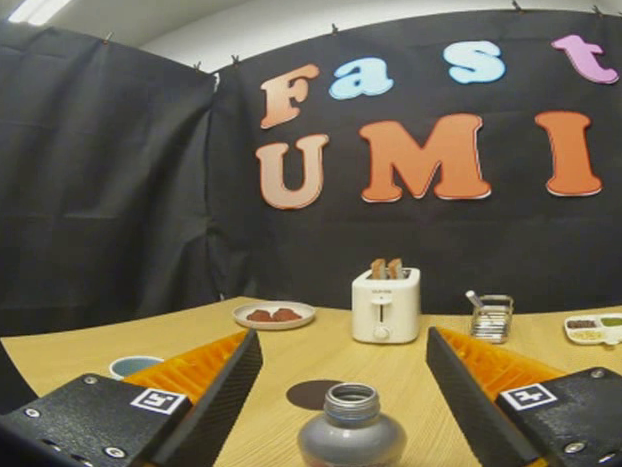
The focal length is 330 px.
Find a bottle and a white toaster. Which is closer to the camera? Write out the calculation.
Bottle: at (352, 438), depth: about 16.0 cm
White toaster: at (384, 300), depth: about 57.7 cm
Comparison: 16.0 < 57.7
Closer: bottle
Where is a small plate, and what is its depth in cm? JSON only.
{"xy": [299, 308], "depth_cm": 87.5}
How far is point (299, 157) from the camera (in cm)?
105.9
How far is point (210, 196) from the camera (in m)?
1.169
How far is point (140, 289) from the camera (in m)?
0.904
